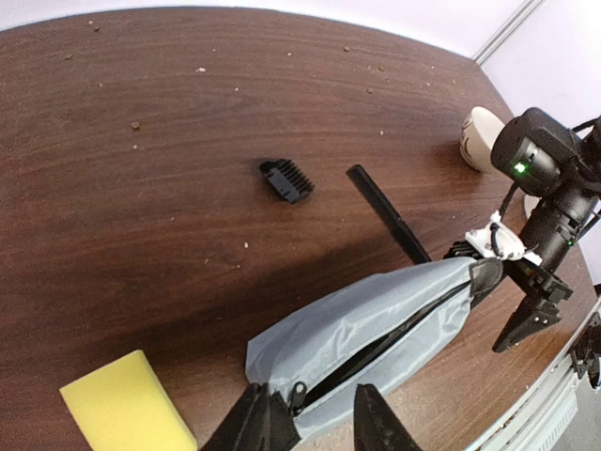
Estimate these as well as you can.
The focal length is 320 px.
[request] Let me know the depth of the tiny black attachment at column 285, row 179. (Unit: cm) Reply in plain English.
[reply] About 31.2 cm.
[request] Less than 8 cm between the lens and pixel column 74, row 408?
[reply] no
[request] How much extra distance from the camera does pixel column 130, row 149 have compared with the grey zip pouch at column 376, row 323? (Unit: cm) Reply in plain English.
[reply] The gap is 9.1 cm.
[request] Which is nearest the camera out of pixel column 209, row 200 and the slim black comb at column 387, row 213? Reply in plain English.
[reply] pixel column 209, row 200
